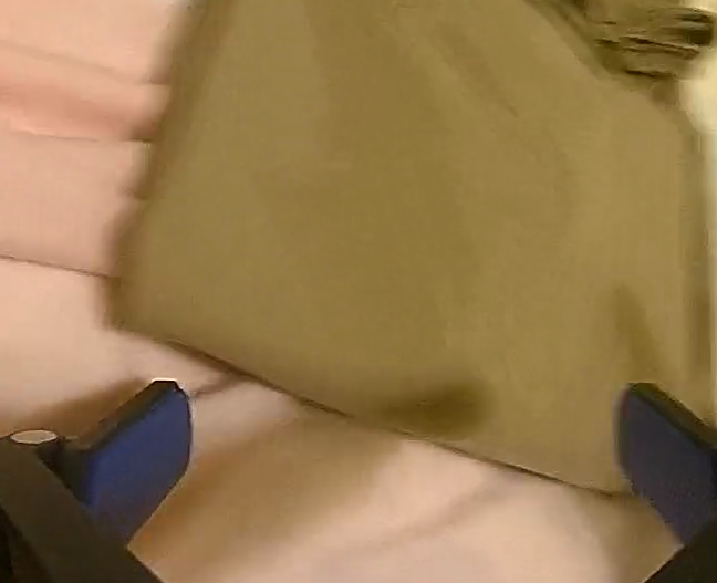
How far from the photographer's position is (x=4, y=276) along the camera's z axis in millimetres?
139

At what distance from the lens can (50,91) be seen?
0.488ft

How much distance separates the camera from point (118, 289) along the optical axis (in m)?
0.15

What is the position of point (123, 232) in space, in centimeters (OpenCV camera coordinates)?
(-4.6, -1.1, 15.5)

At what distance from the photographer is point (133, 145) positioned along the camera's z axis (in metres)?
0.16

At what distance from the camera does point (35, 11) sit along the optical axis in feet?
0.49

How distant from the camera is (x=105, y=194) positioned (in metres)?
0.15

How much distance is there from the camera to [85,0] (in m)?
0.16

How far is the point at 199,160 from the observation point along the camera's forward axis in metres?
0.17

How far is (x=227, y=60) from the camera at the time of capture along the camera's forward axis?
0.575 ft
